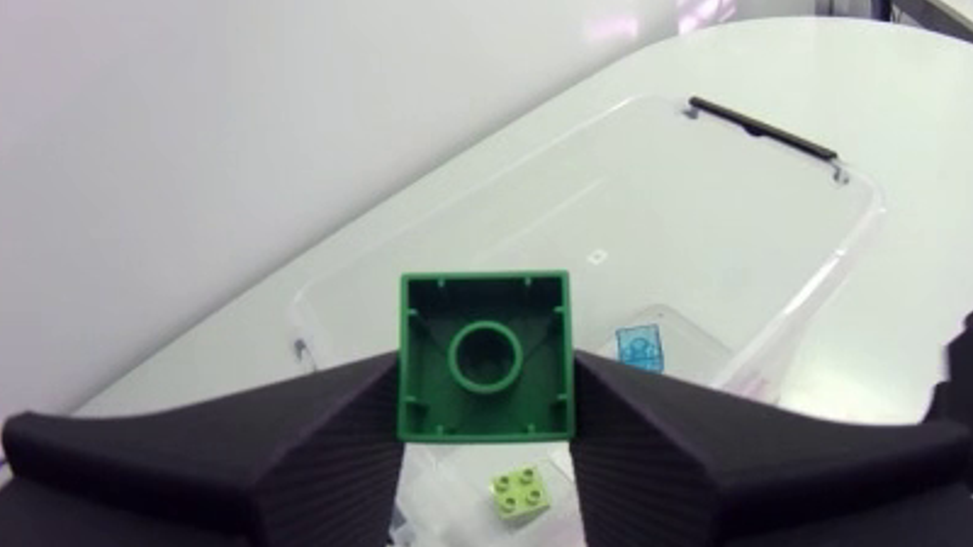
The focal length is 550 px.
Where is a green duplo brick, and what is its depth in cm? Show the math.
Position in the image: (487, 353)
Edge pixels: (485, 273), (485, 441)
Apparent size = 441 − 273 = 168 px
True size ≈ 3.3 cm
Distance = focal length × true size / apparent size = 550 × 3.3 / 168 = 10.8 cm
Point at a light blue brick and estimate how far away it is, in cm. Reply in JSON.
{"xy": [643, 346], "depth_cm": 38.1}
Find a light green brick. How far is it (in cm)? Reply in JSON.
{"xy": [519, 494], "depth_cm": 31.7}
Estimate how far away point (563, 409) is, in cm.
10.1
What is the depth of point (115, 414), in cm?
46.5
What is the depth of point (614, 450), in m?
0.075
